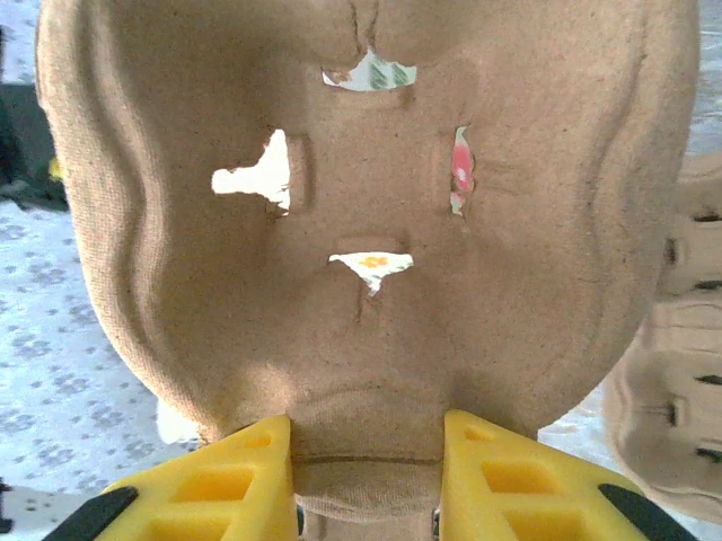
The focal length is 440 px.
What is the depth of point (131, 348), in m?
0.082
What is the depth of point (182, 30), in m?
0.078
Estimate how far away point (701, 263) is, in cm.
29.9
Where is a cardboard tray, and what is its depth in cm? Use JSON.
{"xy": [361, 203], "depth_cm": 11.4}
